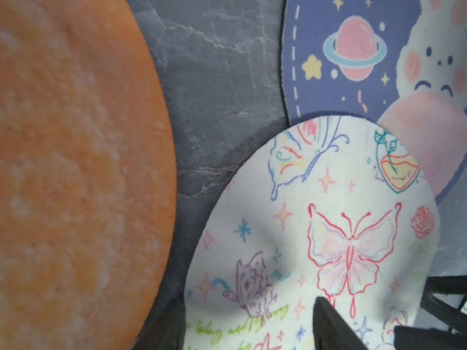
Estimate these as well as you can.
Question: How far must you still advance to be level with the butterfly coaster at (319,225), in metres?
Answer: around 0.033 metres

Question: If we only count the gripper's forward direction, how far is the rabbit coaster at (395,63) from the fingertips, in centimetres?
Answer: around 7.5 centimetres

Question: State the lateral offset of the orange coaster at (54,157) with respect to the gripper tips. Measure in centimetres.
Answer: 5.9 centimetres to the left

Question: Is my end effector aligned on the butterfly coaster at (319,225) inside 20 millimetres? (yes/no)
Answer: no

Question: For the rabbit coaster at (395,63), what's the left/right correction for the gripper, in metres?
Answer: 0.086 metres to the right

